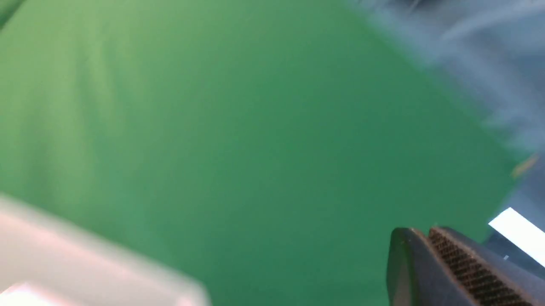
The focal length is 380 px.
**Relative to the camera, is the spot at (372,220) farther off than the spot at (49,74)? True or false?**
true

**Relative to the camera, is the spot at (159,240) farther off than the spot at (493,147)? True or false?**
false

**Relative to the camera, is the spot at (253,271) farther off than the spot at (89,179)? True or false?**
true

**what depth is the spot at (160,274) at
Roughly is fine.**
roughly 657 mm

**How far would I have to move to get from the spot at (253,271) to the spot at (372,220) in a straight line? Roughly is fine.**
roughly 261 mm

